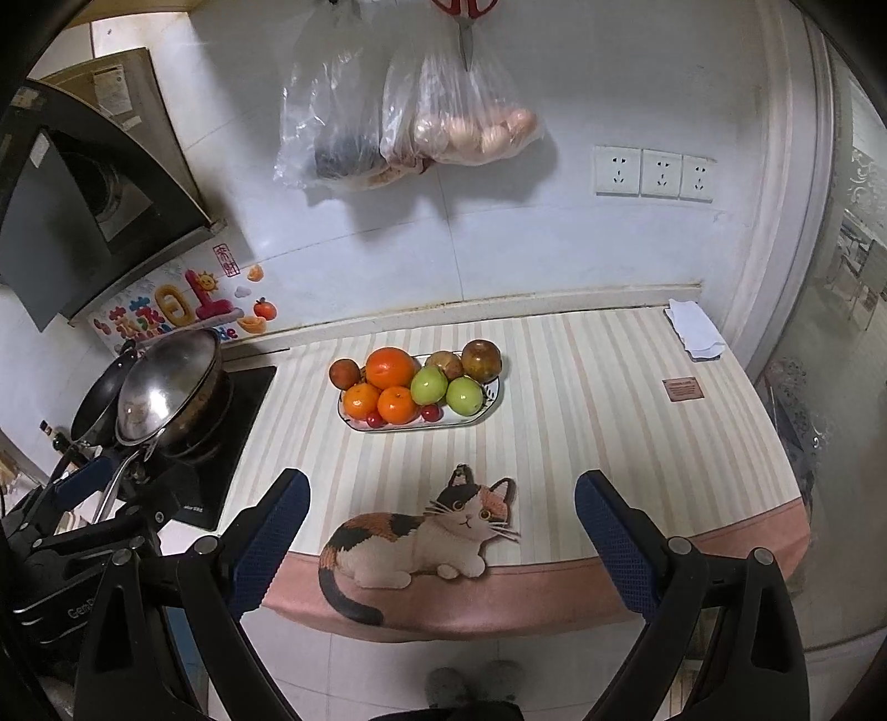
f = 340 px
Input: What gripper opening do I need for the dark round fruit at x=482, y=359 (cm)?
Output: 6.1 cm.
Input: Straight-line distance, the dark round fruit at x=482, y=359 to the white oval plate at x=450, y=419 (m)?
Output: 0.105 m.
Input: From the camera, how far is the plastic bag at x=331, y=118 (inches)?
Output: 12.8 in.
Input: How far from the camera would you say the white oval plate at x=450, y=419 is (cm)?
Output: 53.3 cm.
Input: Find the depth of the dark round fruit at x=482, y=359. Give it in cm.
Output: 51.8 cm.
